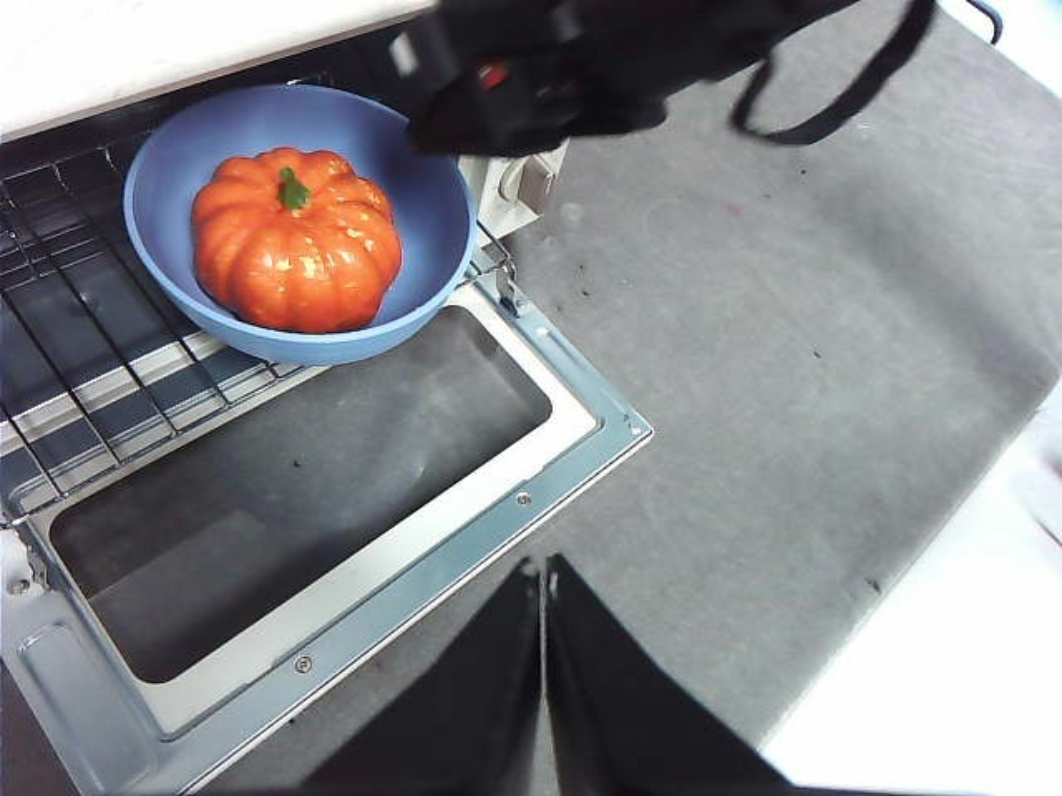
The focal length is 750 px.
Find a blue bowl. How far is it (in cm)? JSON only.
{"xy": [304, 116], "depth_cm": 34.3}
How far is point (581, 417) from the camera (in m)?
0.403
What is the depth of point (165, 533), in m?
0.360
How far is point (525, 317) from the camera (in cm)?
44.7
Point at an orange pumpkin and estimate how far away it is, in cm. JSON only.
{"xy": [296, 239], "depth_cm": 29.4}
